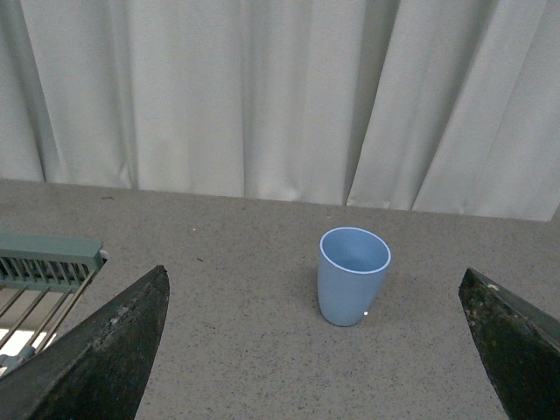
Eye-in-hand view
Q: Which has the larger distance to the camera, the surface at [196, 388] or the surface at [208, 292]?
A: surface at [208, 292]
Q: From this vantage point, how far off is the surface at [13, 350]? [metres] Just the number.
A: 0.406
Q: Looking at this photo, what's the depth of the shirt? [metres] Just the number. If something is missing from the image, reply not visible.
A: not visible
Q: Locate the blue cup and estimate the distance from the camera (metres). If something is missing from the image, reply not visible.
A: [353, 276], 0.357 meters
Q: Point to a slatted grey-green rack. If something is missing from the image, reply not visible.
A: [43, 258]
